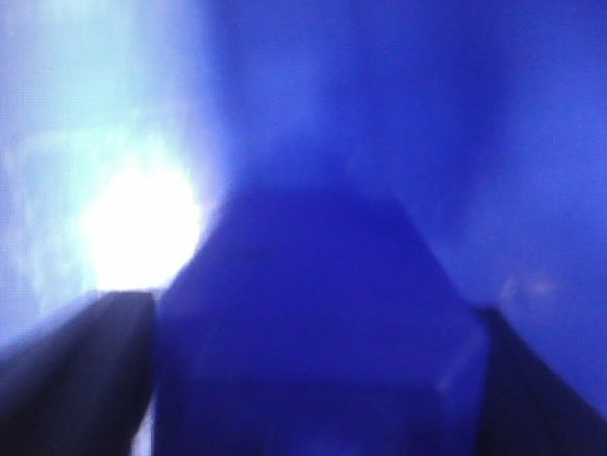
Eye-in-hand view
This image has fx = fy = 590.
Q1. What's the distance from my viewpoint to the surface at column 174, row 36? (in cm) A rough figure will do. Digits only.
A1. 15

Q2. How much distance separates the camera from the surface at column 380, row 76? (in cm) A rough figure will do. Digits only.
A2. 15

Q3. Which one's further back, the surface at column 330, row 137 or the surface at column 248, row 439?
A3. surface at column 330, row 137

